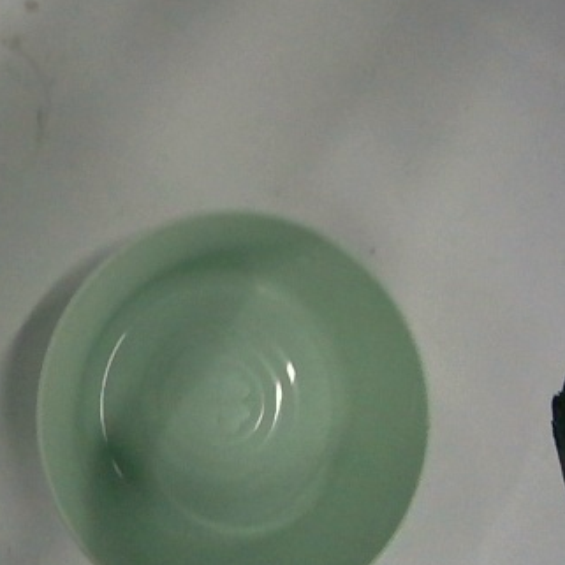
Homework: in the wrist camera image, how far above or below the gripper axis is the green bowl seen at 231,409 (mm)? Down: 119mm.
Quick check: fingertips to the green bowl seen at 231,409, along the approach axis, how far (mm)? 106mm.
